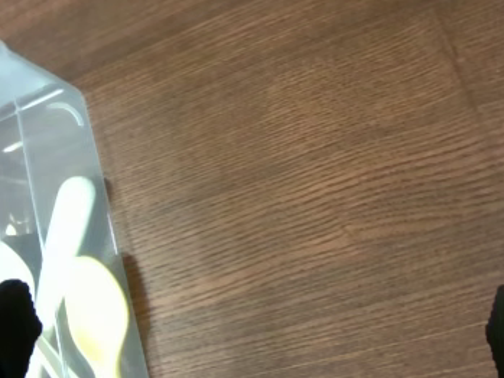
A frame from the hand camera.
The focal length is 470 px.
1. how much do we shift the wrist sideways to center the fingers on the pale yellow utensil located at column 97, row 303
(Unit: inches) Just the number. Use signs: + is left.
3.4
2. i need the depth for the pale yellow utensil located at column 97, row 303
(Unit: inches) Just the number.
9.7
